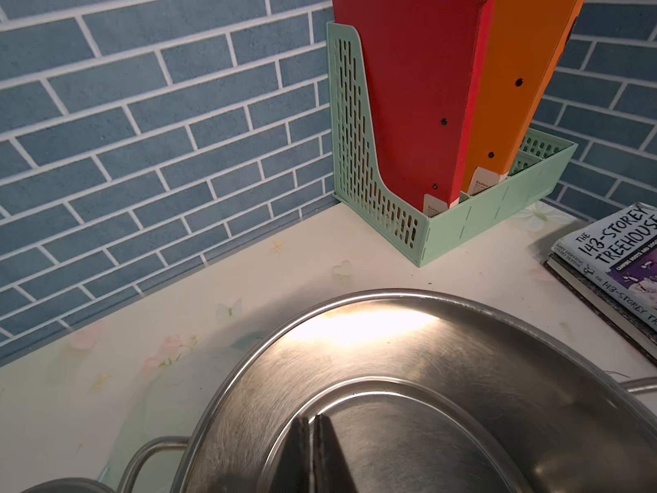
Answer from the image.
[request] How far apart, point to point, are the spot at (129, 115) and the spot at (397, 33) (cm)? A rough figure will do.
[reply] 34 centimeters
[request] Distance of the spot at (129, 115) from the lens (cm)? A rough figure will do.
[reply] 35 centimeters
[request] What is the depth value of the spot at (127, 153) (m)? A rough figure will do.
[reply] 0.37 meters
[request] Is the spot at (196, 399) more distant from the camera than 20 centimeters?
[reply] yes
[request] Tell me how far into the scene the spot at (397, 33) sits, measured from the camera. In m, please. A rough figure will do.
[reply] 0.34 meters
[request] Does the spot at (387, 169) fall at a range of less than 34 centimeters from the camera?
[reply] no
